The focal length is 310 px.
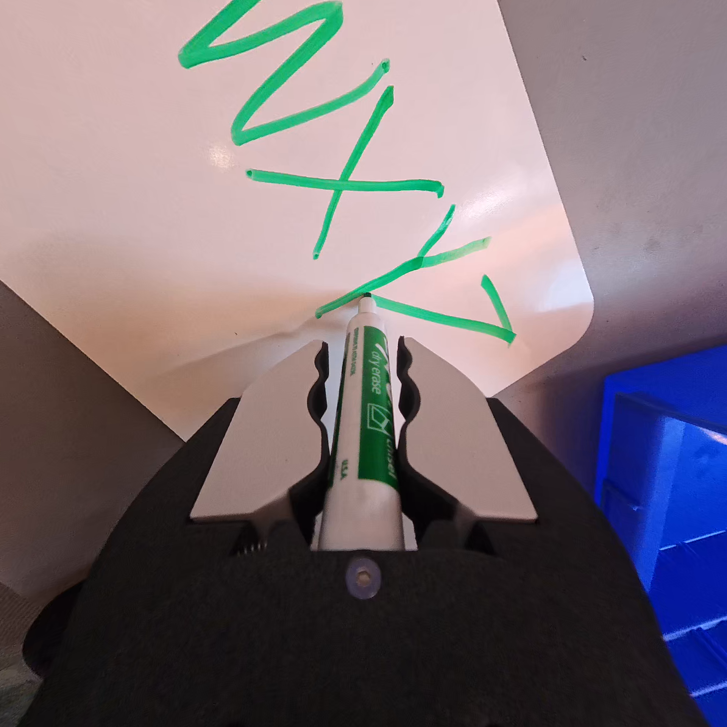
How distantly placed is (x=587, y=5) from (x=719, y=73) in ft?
0.25

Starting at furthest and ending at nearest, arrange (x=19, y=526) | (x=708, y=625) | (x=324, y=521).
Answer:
(x=708, y=625), (x=19, y=526), (x=324, y=521)

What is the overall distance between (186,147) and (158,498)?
132 mm

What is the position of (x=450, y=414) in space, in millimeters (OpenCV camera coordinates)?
(25, 15, 87)

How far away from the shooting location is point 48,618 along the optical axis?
187 mm

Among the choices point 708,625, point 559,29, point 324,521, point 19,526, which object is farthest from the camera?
point 708,625

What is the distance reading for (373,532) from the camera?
0.06 meters

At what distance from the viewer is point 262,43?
0.12 meters

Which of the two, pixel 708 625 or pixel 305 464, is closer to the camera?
pixel 305 464

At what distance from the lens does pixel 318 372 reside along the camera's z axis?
10.5 centimetres

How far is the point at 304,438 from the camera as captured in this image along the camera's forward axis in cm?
8.0

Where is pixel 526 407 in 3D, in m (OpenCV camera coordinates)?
(0.103, 0.028, 0.193)

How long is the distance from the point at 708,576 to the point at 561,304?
0.857ft

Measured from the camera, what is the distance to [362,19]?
4.58 inches

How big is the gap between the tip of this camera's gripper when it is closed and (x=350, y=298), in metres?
0.03

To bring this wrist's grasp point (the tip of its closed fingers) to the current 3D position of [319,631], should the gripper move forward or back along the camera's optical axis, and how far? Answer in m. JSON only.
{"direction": "back", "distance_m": 0.100}

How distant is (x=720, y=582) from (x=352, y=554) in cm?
35.3

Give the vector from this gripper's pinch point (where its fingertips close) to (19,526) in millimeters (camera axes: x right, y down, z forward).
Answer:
(-196, 102, 30)

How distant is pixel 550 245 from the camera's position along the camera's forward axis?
0.16m

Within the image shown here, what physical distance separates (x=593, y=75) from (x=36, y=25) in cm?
21.5

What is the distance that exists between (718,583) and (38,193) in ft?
1.56

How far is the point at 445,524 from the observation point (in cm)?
6.0

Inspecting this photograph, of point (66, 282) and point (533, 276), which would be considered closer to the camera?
point (66, 282)

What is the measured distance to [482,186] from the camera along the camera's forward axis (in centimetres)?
14.3

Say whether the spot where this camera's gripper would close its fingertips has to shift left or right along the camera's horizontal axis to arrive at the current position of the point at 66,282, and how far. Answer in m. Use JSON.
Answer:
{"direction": "left", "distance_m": 0.130}

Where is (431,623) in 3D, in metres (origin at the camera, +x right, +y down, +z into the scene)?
(0.010, 0.038, 0.045)

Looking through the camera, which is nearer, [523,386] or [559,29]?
[559,29]
